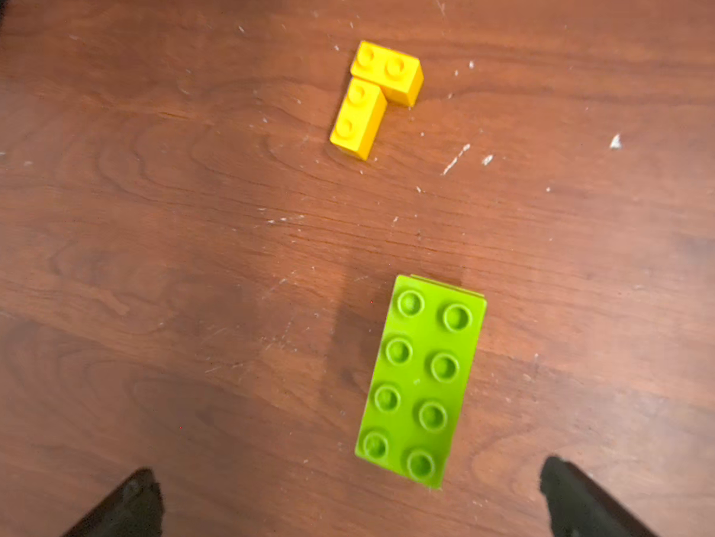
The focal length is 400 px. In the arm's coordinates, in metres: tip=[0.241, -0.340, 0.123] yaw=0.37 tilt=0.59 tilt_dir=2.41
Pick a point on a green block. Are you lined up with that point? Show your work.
Green block: at (421, 377)
Where the gripper would land: (394, 415)
Gap right in the image ≈ 0.009 m
Gap up in the image ≈ 0.013 m
Image right, in the arm's axes = (cos(yaw), sin(yaw)) = (cos(0.37), sin(0.37)) = (0.932, 0.362)
Image up, in the arm's axes = (-sin(yaw), cos(yaw)) = (-0.362, 0.932)
Move = gap right * image right + gap up * image up = 0.009 * (0.932, 0.362) + 0.013 * (-0.362, 0.932) = (0.004, 0.015) m
Goal = tip + move = (0.241, -0.340) + (0.004, 0.015) = (0.245, -0.325) m
Length of the move = sqrt(0.004^2 + 0.015^2) = 0.016 m
Lined up (within 0.02 m)? 0.016 < 0.02, so yes
